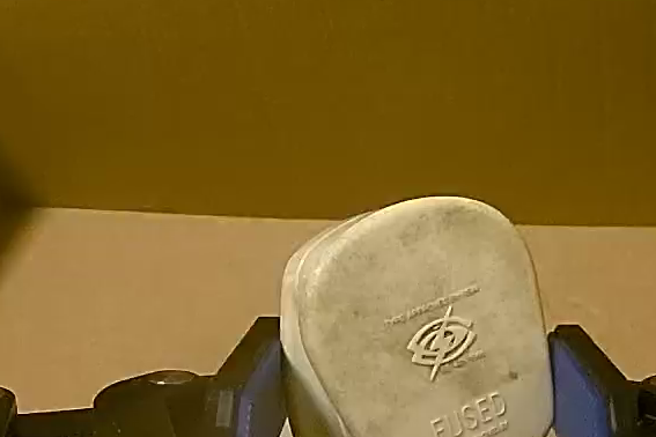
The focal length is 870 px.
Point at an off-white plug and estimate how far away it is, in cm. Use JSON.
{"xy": [411, 308], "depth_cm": 12.6}
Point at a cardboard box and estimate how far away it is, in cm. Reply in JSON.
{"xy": [147, 125], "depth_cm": 34.4}
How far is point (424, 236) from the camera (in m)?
0.13
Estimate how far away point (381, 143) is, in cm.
32.6
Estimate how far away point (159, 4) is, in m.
0.30
